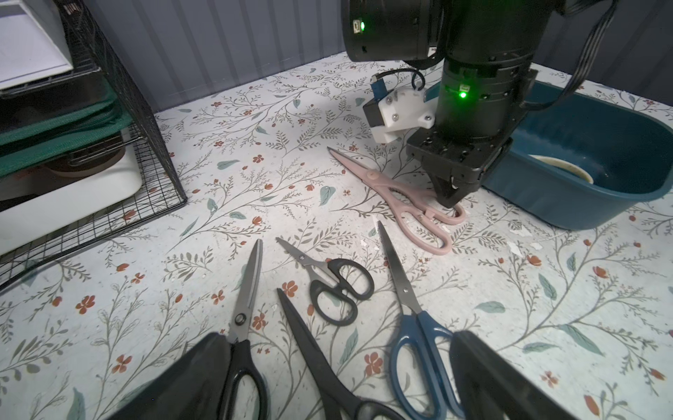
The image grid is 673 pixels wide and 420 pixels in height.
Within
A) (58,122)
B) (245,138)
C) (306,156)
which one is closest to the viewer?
(58,122)

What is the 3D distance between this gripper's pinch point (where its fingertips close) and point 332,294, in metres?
0.13

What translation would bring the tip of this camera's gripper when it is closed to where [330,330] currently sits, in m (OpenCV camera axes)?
(-0.005, 0.049, 0.110)

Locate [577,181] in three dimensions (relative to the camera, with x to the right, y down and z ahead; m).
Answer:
(0.206, -0.022, 0.201)

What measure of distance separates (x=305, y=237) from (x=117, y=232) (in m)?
0.21

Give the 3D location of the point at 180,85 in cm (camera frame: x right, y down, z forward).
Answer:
(-31.7, -23.6, 47.8)

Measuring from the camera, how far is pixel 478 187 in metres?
0.19

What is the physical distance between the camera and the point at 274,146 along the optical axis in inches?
14.43

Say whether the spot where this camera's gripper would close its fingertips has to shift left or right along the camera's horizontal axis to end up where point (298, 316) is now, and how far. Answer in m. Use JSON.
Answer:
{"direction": "left", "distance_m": 0.034}

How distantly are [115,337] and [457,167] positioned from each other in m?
0.32

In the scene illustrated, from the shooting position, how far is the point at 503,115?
0.582 ft

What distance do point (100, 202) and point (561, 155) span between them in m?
0.58

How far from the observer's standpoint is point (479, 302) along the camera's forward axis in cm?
21.4

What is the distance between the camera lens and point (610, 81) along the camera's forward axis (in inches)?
18.77

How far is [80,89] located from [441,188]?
0.36 metres

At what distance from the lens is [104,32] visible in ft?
1.25

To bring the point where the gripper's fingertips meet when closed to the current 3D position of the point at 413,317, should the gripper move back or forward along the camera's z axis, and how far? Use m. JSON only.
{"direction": "forward", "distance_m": 0.111}

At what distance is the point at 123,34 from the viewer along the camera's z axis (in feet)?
1.29

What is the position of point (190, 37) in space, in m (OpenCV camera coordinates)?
(-0.275, -0.304, 0.443)

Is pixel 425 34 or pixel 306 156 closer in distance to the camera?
pixel 425 34

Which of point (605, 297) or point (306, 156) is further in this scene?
point (306, 156)

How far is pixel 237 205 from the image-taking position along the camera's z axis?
29.7cm

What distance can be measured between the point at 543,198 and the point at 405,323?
0.594 ft

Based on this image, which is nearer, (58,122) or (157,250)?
(58,122)

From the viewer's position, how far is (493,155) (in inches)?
7.31

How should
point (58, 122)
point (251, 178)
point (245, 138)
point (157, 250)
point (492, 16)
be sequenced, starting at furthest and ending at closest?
1. point (245, 138)
2. point (251, 178)
3. point (157, 250)
4. point (58, 122)
5. point (492, 16)

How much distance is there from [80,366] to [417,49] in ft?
1.17
